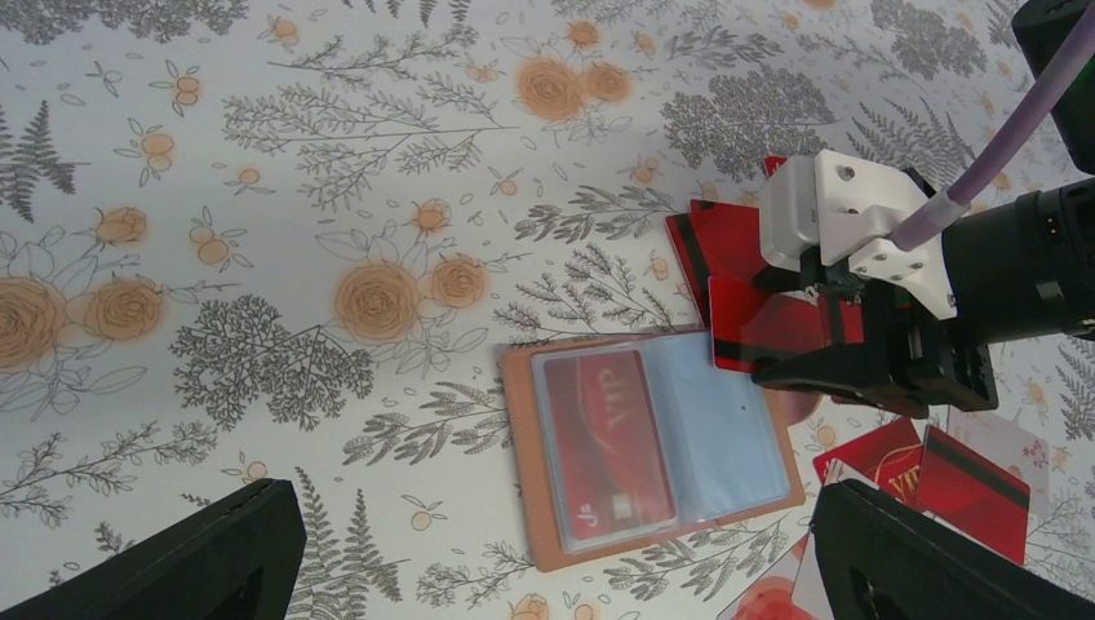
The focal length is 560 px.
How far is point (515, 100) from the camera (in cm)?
33.6
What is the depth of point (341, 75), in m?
0.306
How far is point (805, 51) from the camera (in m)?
0.432
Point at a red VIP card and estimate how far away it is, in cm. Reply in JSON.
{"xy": [606, 446], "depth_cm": 27.5}
